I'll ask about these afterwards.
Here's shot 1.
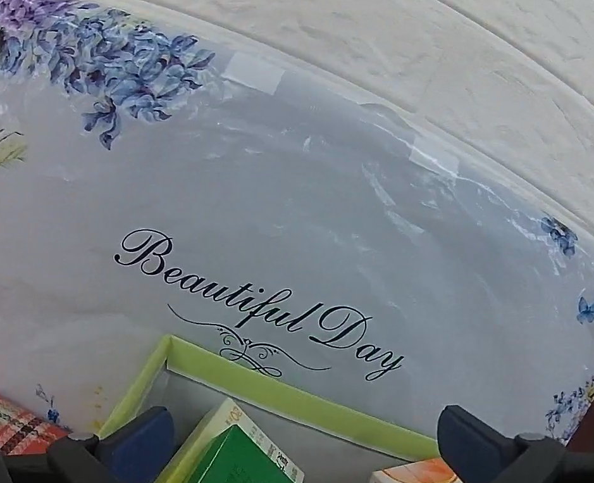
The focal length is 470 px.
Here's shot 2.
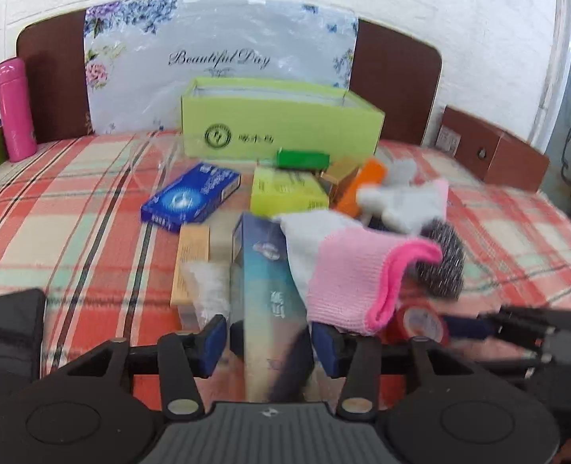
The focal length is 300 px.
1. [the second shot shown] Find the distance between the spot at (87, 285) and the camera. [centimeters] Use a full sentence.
The camera sees the spot at (87, 285) at a depth of 19.3 centimetres.
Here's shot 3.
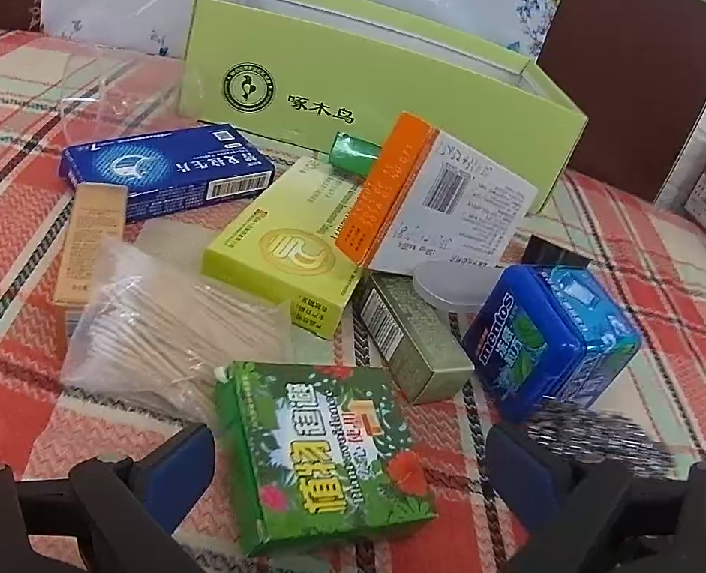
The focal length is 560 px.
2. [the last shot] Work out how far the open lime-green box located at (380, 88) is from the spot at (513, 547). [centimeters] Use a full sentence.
The open lime-green box located at (380, 88) and the spot at (513, 547) sit about 28.2 centimetres from each other.
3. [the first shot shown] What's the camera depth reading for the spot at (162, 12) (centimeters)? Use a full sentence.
The depth at the spot at (162, 12) is 25.1 centimetres.
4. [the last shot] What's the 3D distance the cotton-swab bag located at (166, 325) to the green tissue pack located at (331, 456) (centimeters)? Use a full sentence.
A straight line from the cotton-swab bag located at (166, 325) to the green tissue pack located at (331, 456) would be 7.3 centimetres long.
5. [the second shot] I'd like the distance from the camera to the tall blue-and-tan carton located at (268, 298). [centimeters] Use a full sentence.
In camera coordinates, the tall blue-and-tan carton located at (268, 298) has a depth of 14.2 centimetres.
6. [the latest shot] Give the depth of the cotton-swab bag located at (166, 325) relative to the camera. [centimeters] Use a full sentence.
Looking through the camera, the cotton-swab bag located at (166, 325) is about 18.6 centimetres away.
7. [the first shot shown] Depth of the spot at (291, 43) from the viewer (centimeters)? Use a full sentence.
The camera is separated from the spot at (291, 43) by 25.7 centimetres.
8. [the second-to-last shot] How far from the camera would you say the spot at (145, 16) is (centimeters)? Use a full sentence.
The spot at (145, 16) has a depth from the camera of 34.9 centimetres.
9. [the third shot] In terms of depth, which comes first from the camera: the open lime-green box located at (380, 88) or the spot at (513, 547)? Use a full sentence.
Looking at the open lime-green box located at (380, 88) and the spot at (513, 547), what sits nearer the lens is the spot at (513, 547).
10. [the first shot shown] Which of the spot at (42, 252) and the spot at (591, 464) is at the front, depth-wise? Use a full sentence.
Of the spot at (591, 464) and the spot at (42, 252), the one nearer the lens is the spot at (591, 464).
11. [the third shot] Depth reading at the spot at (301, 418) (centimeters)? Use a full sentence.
The picture puts the spot at (301, 418) at a depth of 17.0 centimetres.
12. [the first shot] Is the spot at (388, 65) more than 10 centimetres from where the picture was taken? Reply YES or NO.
YES
